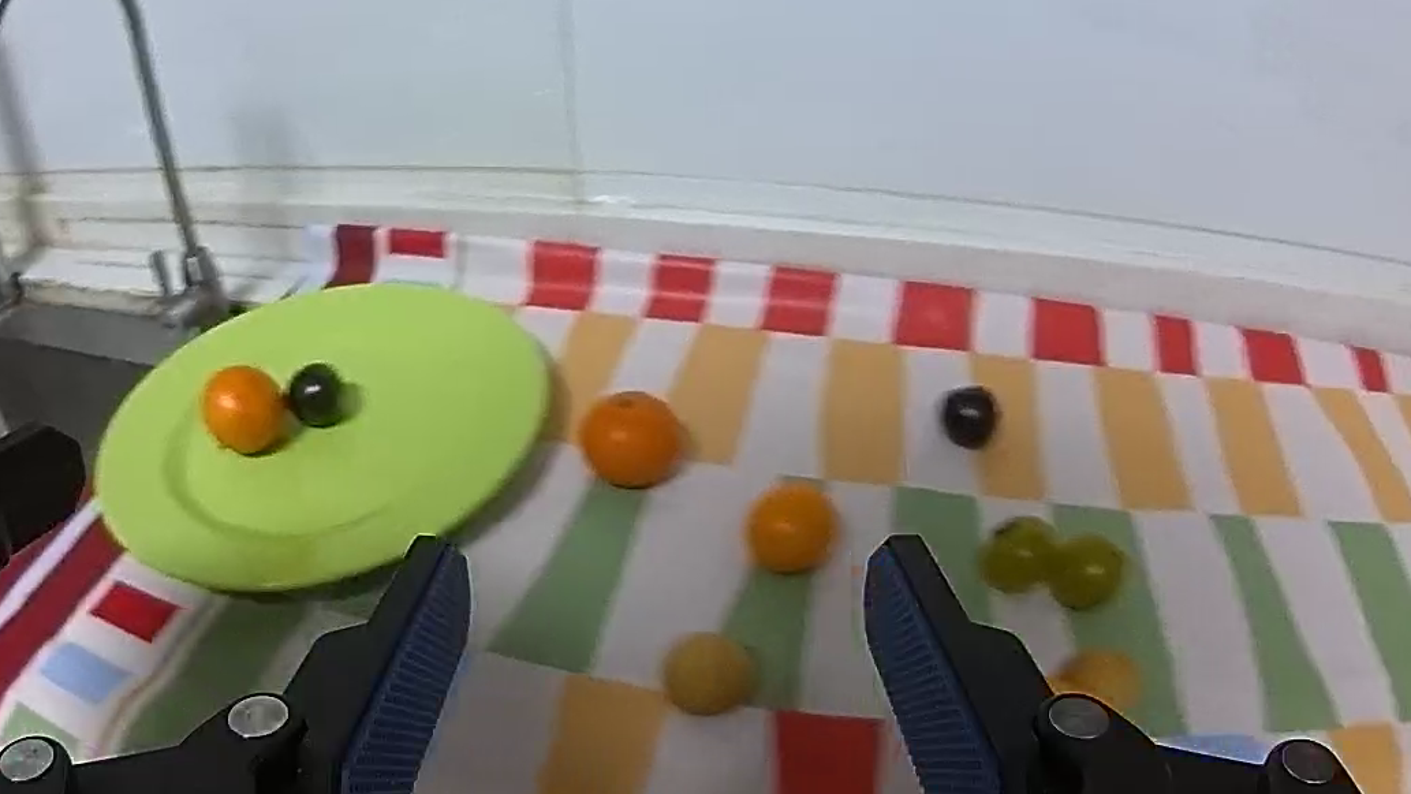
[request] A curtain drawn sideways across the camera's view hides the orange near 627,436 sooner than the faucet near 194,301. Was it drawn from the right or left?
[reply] right
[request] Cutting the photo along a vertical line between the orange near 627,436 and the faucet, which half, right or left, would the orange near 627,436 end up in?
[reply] right
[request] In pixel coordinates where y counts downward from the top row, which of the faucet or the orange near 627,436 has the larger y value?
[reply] the orange
